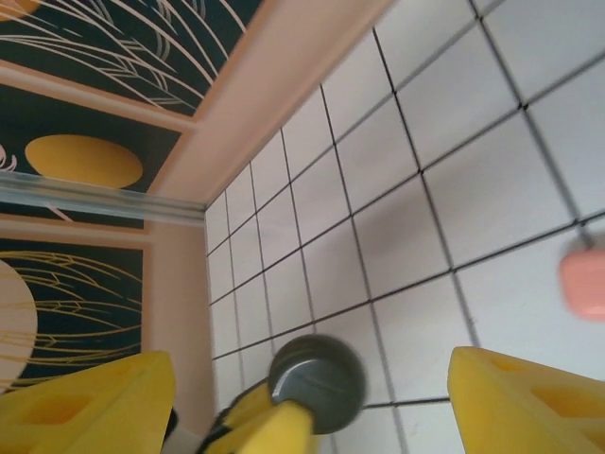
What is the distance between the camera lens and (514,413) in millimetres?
66

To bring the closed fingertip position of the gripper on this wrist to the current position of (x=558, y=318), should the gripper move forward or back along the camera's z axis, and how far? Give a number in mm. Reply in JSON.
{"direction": "forward", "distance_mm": 160}

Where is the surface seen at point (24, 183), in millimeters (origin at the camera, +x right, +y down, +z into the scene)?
(-491, -83, 652)

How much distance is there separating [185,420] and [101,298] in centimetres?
26.8

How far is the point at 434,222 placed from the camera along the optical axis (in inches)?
13.42

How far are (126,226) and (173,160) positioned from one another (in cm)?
18.7

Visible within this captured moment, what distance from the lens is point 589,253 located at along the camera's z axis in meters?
0.229

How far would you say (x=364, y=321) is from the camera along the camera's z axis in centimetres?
39.6

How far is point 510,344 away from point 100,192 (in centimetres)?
72.5

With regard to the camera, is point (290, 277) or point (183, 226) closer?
point (290, 277)

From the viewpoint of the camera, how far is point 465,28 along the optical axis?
33.6 cm

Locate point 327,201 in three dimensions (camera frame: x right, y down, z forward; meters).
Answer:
(0.032, -0.036, 0.467)

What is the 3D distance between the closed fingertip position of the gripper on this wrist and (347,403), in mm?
92

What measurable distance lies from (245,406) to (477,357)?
0.540 ft

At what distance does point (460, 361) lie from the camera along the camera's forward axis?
0.086 metres

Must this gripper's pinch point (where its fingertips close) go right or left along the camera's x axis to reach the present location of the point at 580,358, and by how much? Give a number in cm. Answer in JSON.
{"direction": "right", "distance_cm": 17.9}

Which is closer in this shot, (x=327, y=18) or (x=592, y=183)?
(x=592, y=183)

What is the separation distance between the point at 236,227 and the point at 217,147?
0.479 feet

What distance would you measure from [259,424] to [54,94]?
0.533 meters

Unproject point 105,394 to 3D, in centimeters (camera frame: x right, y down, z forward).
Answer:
(-3.6, 3.0, 6.8)

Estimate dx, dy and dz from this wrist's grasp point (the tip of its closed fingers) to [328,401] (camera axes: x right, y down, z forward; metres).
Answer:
(0.010, 0.044, 0.077)

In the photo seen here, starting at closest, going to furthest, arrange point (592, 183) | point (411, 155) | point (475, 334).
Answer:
point (592, 183) → point (475, 334) → point (411, 155)

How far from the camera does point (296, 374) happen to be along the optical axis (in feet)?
0.559

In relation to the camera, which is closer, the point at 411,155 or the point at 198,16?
the point at 411,155

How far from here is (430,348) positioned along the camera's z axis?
0.329 meters

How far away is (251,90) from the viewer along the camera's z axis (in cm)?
54.6

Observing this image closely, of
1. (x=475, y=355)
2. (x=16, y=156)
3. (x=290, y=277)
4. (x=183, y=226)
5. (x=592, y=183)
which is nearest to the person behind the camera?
(x=475, y=355)
